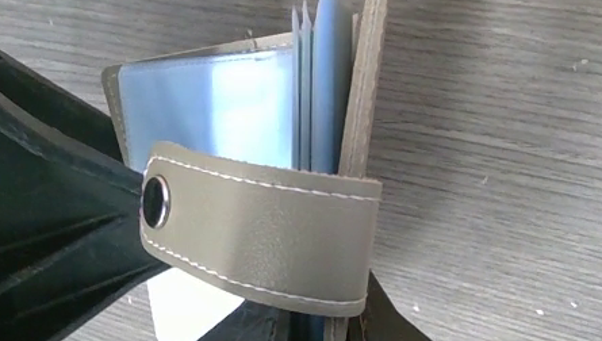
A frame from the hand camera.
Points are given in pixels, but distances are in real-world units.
distance from the point at x=429, y=100 to the point at x=150, y=37 - 11.7cm
distance from camera to the point at x=441, y=150 - 20.5cm
the point at x=429, y=100 depth - 20.4cm
